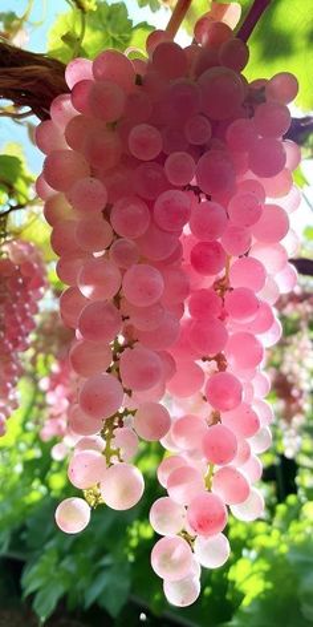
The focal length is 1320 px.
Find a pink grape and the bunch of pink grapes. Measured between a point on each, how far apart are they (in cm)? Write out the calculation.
Pink grape: pixel (122, 486), depth: about 55.2 cm
Bunch of pink grapes: pixel (171, 279), depth: about 57.6 cm
Difference in the image plane: about 9.0 cm
Depth difference = 57.6 - 55.2 = 2.4 cm
Distance = sqrt(difference in the image plane^2 + depth difference^2) = sqrt(9.0^2 + 2.4^2) = 9.3 cm
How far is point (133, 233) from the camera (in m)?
0.570
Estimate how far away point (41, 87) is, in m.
0.687
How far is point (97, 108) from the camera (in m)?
0.593
